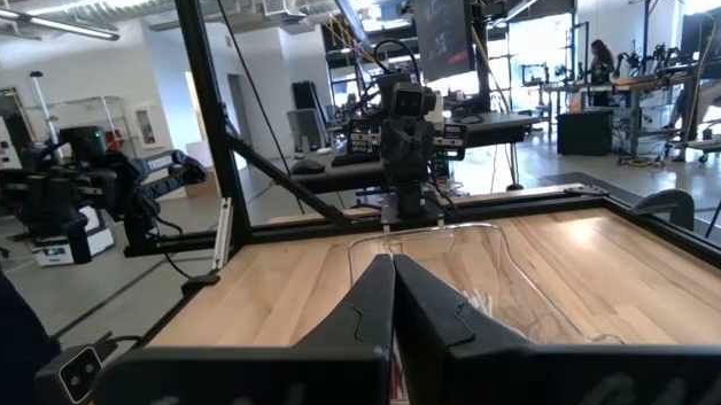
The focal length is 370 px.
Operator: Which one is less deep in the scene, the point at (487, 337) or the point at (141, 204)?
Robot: The point at (487, 337)
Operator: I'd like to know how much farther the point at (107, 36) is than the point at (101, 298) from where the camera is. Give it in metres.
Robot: 1.85 m
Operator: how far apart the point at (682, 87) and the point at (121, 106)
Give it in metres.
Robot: 6.33 m
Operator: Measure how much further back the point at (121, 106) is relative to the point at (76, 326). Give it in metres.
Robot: 2.48 m
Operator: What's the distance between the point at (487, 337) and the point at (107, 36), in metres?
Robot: 5.75 m
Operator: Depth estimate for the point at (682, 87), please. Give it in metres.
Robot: 3.63 m
